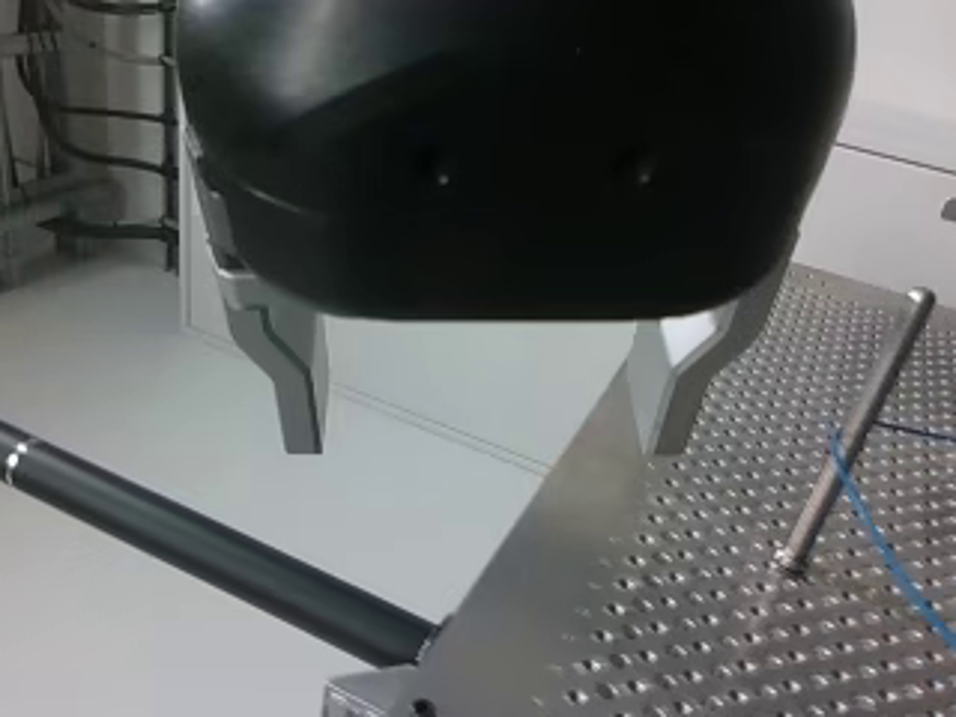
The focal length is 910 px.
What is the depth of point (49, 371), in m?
1.732
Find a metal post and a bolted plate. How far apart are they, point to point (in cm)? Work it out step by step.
Metal post: pixel (365, 625), depth ≈ 43.1 cm
Bolted plate: pixel (631, 616), depth ≈ 41.8 cm
Gap in the image plane ≈ 12.3 cm
Depth gap = 43.1 - 41.8 = 1.3 cm
Distance = √(gap in the image plane² + depth gap²) = √(12.3² + 1.3²) = 12.4 cm
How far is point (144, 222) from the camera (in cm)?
211.0
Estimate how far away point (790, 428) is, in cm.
59.2
